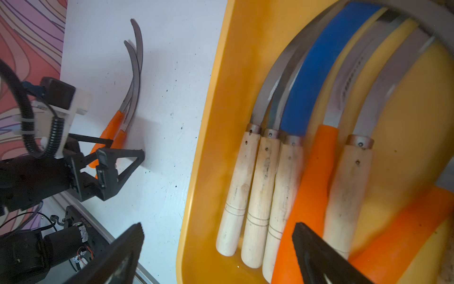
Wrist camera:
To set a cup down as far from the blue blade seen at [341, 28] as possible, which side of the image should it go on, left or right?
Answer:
left
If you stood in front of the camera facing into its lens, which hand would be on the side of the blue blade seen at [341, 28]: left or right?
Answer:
left
